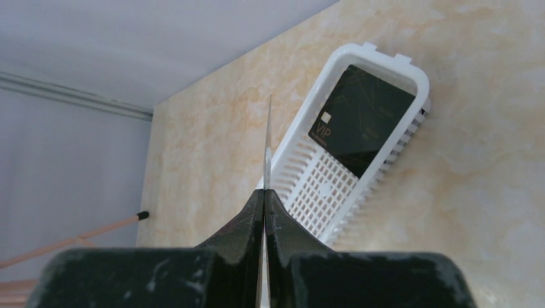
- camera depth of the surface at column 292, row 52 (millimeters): 370
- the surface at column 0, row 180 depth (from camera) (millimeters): 590
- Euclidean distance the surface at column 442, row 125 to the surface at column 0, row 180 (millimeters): 813
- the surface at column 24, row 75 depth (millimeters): 610
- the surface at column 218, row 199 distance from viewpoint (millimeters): 452
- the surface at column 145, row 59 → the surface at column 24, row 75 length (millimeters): 329
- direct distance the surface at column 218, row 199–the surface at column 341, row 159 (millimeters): 255
